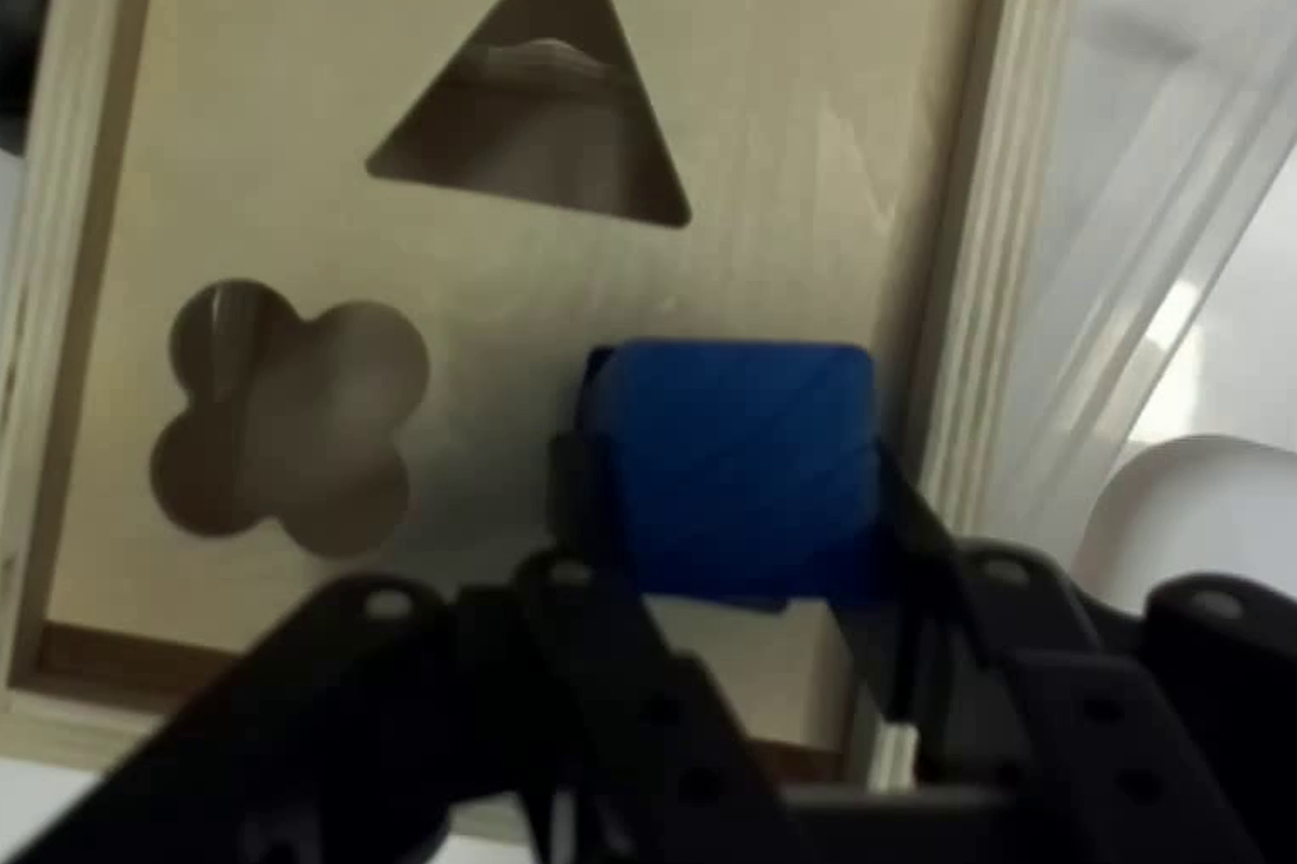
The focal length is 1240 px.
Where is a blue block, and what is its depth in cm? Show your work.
Position in the image: (734, 428)
Edge pixels: (608, 470), (879, 476)
Size in the image = sqrt((879 - 608)^2 + (476 - 470)^2) = 271 px
Actual size ≈ 3.2 cm
Depth = focal length * actual size / size in the image = 1240 * 3.2 / 271 = 14.6 cm
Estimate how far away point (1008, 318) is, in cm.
17.7
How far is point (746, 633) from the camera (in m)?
0.183
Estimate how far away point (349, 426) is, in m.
0.182
